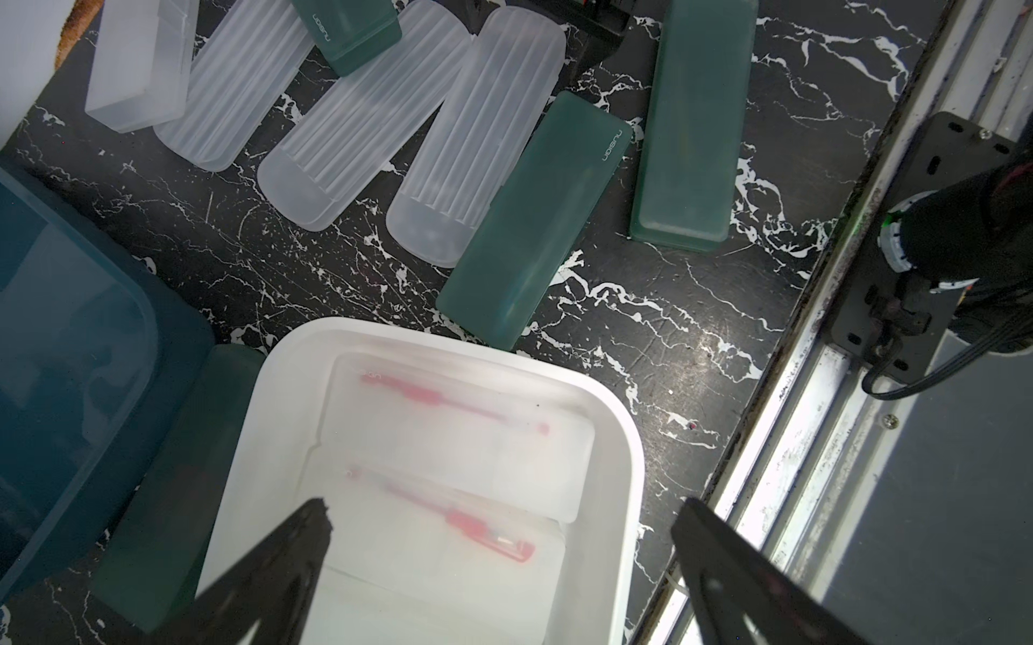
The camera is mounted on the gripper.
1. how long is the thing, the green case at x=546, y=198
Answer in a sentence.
It comes to about 0.193 m.
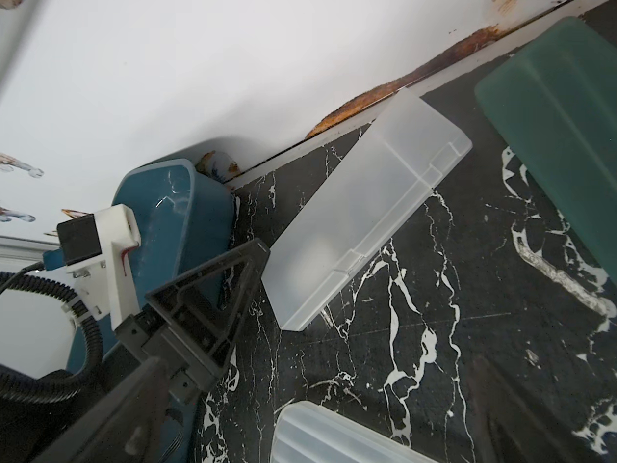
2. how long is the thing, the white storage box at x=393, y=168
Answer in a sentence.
It comes to about 0.208 m.
